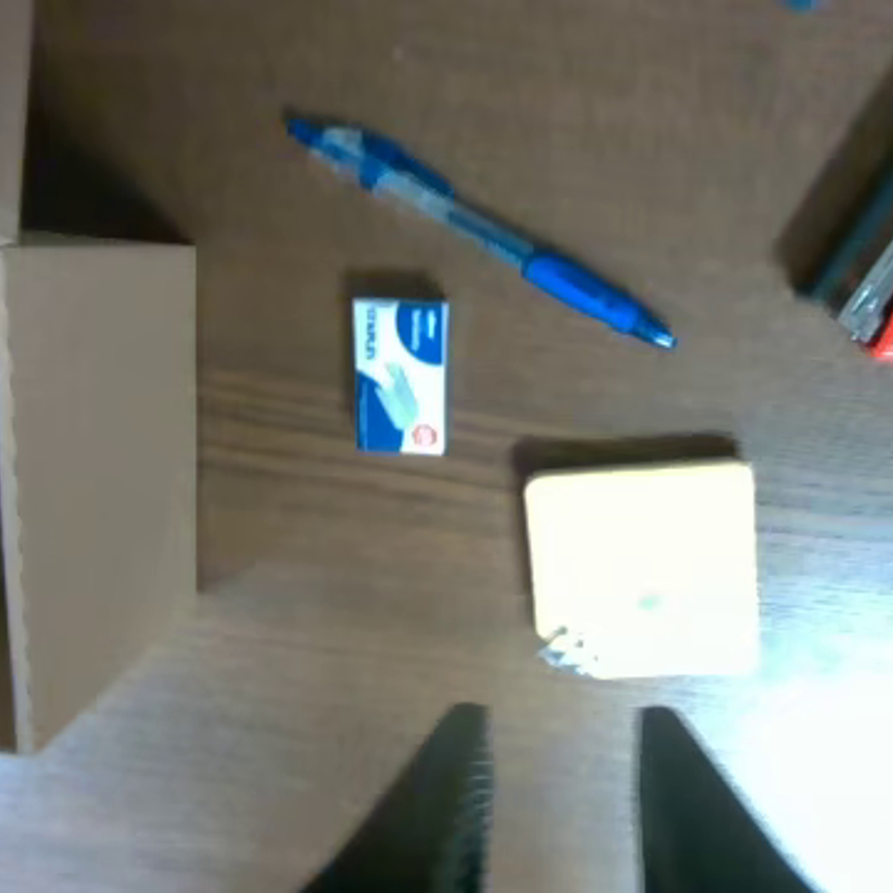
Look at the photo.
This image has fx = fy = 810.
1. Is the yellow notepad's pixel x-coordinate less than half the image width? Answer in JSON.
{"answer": "no"}
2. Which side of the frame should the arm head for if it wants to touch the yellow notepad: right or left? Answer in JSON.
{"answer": "right"}
